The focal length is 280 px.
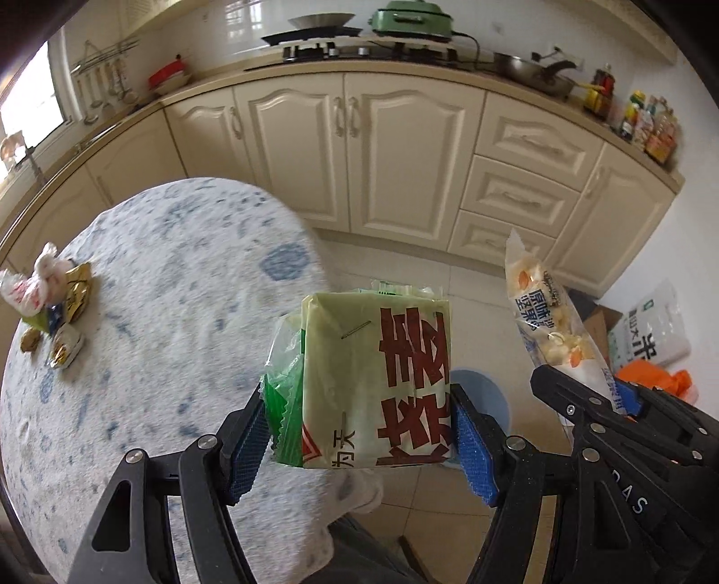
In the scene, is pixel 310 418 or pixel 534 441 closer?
pixel 310 418

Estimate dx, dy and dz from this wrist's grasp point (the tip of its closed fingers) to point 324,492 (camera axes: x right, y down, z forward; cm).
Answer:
(-2.1, 7.3, 1.2)

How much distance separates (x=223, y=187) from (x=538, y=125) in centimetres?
83.2

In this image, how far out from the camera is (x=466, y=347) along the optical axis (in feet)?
3.123

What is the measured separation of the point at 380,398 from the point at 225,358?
142 millimetres

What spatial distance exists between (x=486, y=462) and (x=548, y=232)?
108.8 centimetres

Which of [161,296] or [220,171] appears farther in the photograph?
[220,171]

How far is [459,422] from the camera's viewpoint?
92mm

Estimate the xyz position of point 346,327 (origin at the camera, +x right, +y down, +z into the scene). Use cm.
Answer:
(-0.5, 0.5, 9.7)

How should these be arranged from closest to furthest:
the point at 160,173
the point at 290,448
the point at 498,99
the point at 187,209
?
the point at 290,448
the point at 187,209
the point at 498,99
the point at 160,173

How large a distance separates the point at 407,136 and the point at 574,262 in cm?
83.5

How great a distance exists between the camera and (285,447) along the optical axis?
88mm

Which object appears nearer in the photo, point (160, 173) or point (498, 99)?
point (498, 99)

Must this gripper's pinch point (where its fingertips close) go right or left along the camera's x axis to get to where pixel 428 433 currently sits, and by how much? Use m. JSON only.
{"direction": "right", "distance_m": 0.025}

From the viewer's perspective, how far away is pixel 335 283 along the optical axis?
0.747ft

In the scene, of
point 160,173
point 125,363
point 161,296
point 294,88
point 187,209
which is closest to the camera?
point 125,363

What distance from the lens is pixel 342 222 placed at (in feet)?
3.688

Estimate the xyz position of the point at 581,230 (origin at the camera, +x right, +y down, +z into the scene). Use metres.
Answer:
(0.836, -0.313, 0.772)

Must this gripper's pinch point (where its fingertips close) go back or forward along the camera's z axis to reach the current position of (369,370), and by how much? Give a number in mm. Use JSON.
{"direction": "back", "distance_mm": 35}

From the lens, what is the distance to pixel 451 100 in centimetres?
59.0

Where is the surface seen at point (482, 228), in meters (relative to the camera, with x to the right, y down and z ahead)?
(0.463, -0.320, 0.949)

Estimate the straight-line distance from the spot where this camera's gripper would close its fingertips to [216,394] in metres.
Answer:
0.112

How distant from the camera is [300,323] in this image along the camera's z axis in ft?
0.344

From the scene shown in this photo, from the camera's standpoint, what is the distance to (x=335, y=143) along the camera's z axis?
816 millimetres

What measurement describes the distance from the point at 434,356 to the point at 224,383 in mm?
150

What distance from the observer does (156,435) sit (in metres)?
0.154

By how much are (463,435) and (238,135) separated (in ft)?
3.807
